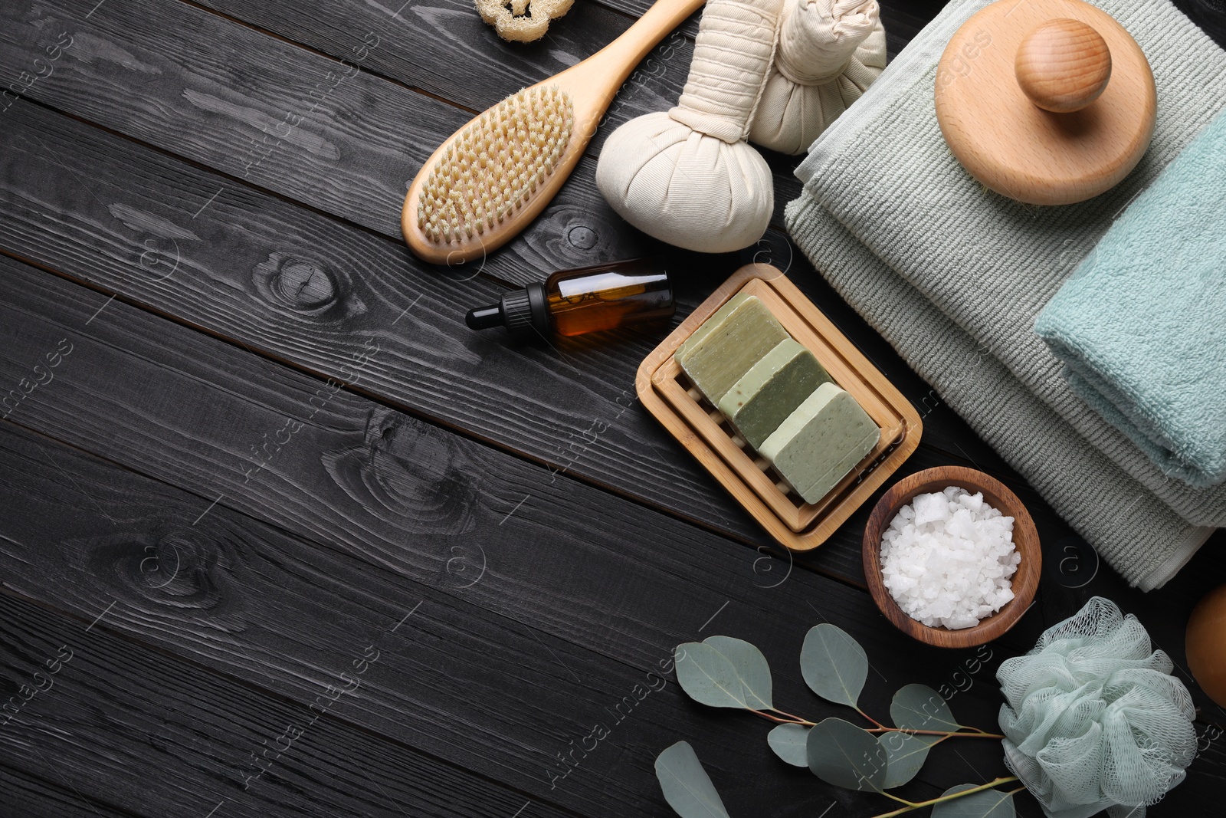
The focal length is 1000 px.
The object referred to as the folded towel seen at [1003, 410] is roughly 26.5 cm long.
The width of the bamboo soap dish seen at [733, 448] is 10.0 cm.
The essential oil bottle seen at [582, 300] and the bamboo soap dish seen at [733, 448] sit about 11.0 cm from each other.
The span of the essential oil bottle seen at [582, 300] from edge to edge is 3.4 cm.
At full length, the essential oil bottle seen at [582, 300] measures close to 11.0 cm.
